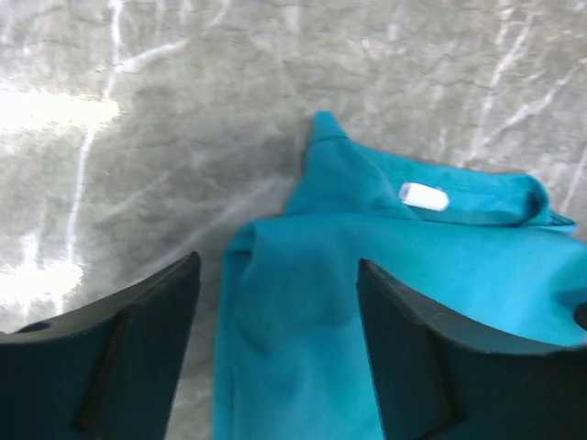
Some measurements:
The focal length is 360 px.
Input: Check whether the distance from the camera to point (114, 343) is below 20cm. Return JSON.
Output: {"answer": true}
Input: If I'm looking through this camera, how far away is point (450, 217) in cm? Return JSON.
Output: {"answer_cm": 20.5}
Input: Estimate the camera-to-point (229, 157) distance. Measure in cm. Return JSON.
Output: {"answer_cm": 15.8}
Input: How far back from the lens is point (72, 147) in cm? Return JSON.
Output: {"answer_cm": 13.5}
